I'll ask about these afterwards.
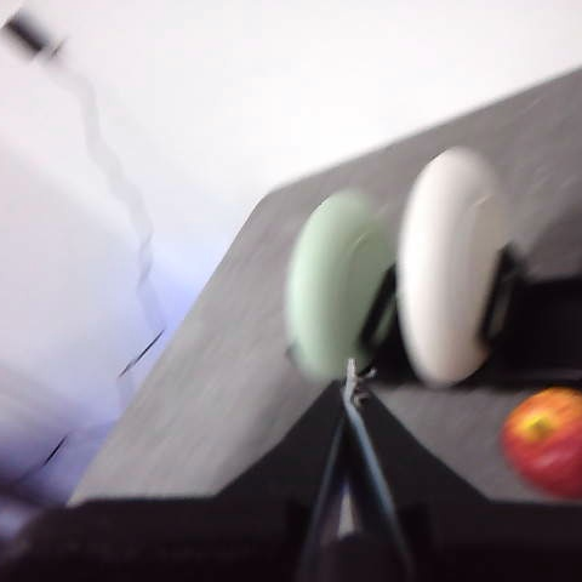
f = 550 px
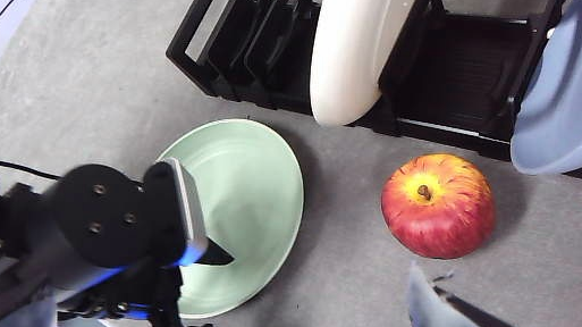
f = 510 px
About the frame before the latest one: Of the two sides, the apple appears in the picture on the right.
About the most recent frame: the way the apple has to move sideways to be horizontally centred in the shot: left.
